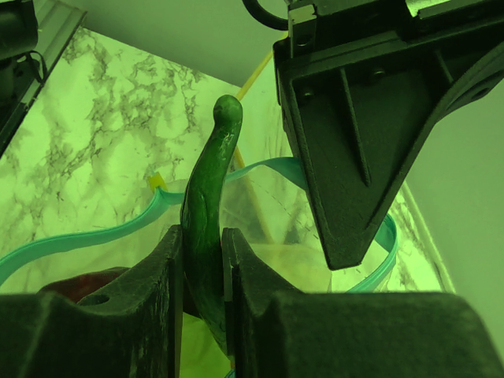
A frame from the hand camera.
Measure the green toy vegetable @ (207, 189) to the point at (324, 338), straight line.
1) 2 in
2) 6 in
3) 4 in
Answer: 3
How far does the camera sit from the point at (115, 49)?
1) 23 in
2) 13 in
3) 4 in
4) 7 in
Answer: 1
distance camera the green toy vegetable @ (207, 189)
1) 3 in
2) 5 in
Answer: 2
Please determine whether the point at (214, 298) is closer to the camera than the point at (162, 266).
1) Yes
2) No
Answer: 2
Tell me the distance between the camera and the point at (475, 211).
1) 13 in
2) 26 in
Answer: 2
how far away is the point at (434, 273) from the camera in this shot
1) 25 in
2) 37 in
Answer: 1
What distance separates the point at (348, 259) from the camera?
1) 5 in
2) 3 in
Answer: 1
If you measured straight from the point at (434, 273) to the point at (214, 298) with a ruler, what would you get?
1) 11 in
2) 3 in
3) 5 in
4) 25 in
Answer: 4
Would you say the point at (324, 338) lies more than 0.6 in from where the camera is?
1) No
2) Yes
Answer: 2
